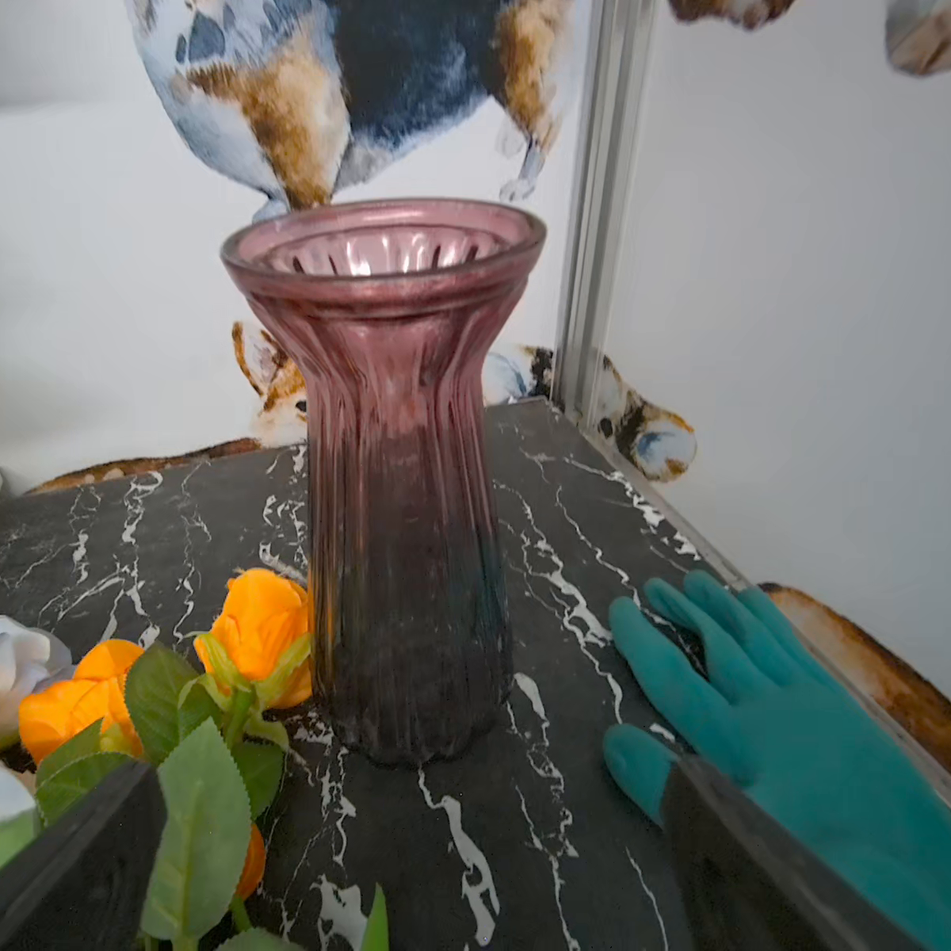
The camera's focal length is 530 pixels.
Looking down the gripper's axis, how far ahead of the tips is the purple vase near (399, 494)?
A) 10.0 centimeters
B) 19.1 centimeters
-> A
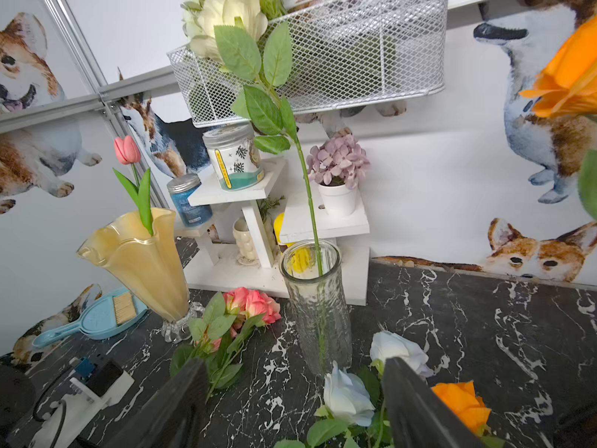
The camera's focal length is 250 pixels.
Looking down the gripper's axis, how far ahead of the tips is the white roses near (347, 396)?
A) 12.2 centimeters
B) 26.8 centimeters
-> A
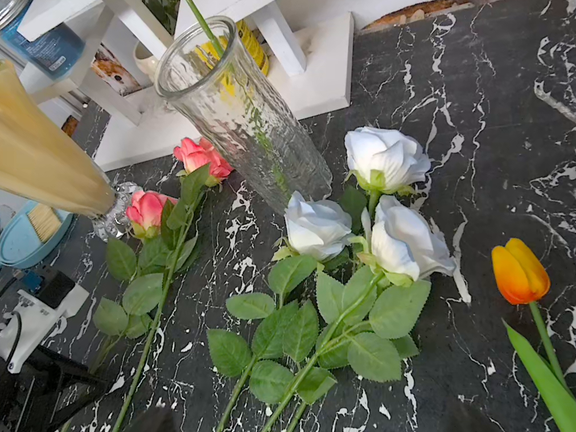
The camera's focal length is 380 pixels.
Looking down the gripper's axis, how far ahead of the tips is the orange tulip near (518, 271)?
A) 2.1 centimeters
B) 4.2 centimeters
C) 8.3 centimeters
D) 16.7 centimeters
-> D
